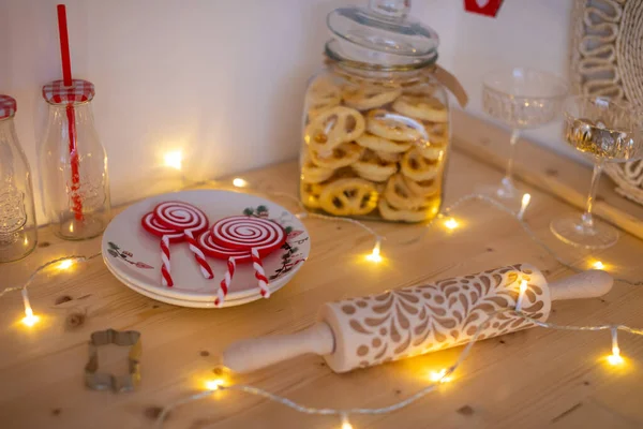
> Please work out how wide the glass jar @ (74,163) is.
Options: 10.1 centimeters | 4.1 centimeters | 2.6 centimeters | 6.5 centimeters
6.5 centimeters
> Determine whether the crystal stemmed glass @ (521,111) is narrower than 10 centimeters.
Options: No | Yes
Yes
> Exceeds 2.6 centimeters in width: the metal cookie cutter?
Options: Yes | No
Yes
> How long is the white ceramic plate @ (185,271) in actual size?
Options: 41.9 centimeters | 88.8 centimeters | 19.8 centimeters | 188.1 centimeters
19.8 centimeters
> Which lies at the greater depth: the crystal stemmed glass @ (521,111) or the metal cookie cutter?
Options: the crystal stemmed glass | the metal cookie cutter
the crystal stemmed glass
